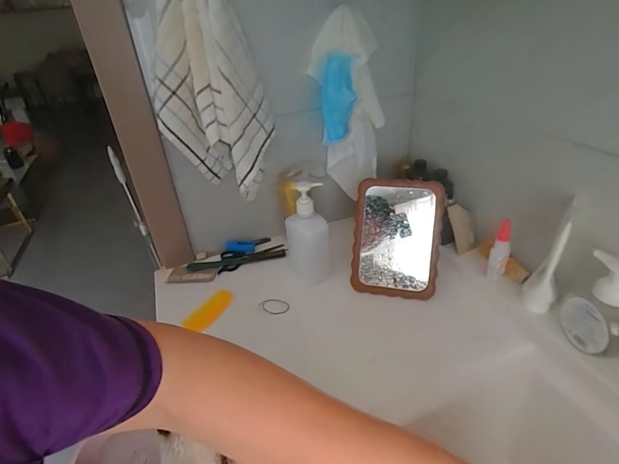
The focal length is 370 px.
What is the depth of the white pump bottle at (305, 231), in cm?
68.8
